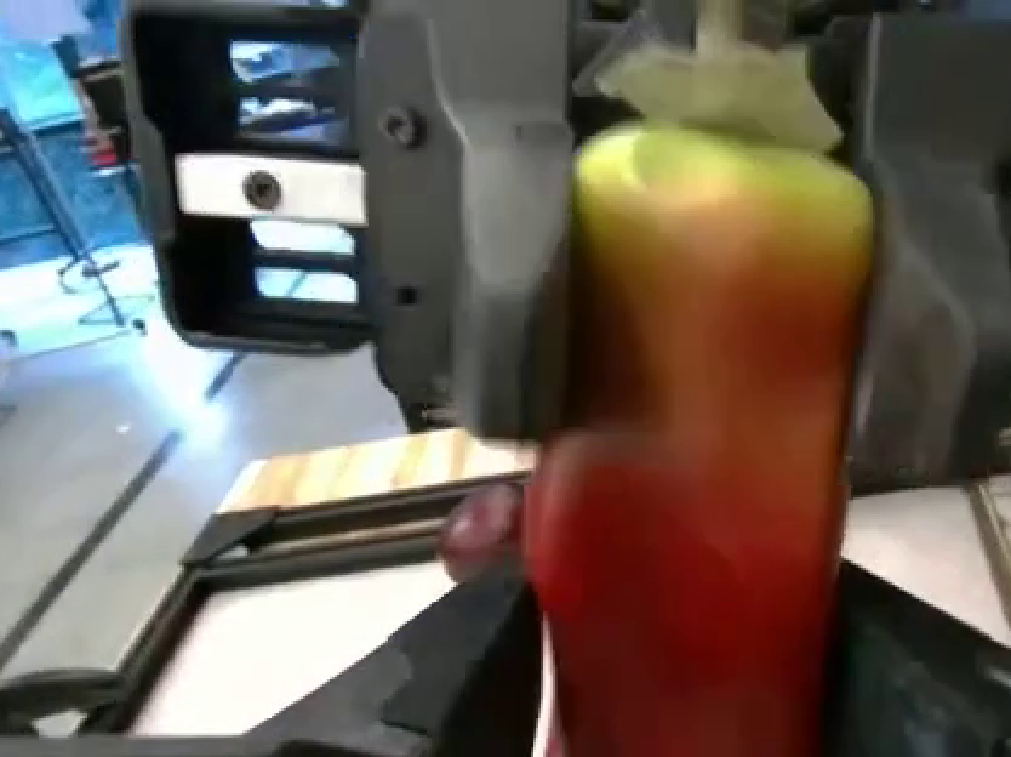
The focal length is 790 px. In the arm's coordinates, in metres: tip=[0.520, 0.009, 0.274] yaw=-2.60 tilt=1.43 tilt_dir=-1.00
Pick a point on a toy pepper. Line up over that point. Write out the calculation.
Toy pepper: at (692, 486)
Going straight down, the gripper lands: below the picture
Gap right in the picture ~ 0.006 m
Gap up in the picture ~ -0.020 m, ignoring height (the point only appears above the landing spot because of the viewpoint)
Picture right, in the arm's axes = (cos(yaw), sin(yaw)) = (cos(-2.60), sin(-2.60)) = (-0.857, -0.516)
Picture up, in the arm's axes = (-sin(yaw), cos(yaw)) = (0.516, -0.857)
Move = gap right * picture right + gap up * picture up = 0.006 * (-0.857, -0.516) + (-0.020) * (0.516, -0.857) = (-0.015, 0.014) m
Target = tip + move = (0.520, 0.009) + (-0.015, 0.014) = (0.505, 0.023) m
Length of the move = sqrt((-0.015)**2 + 0.014**2) = 0.021 m
Lined up before the move (within 0.02 m)? 0.021 >= 0.02, so no
